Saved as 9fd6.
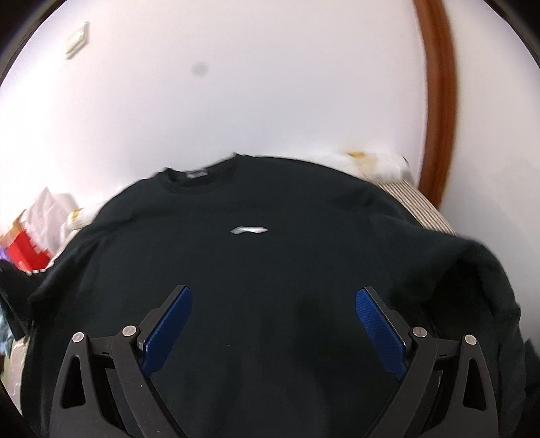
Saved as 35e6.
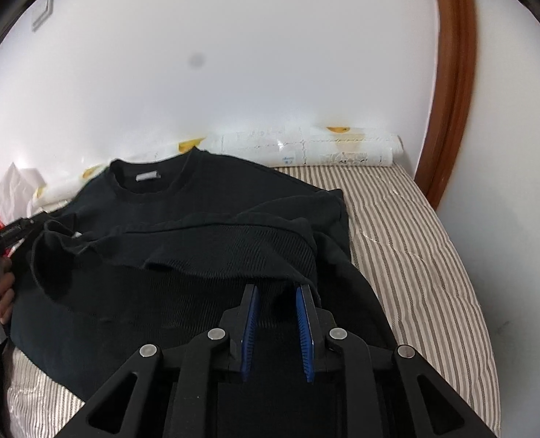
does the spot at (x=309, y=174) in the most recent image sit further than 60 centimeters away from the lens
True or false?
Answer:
false
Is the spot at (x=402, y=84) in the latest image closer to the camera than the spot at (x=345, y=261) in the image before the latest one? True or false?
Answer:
false
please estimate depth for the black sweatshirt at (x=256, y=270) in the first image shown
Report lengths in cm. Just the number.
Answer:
22.4
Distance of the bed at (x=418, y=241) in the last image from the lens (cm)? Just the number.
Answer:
22.8
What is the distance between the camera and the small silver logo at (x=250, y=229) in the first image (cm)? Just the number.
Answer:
27.7
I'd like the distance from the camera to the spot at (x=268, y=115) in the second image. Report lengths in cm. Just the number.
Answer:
35.4
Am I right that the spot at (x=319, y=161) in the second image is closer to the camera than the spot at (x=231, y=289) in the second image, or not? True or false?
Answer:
false
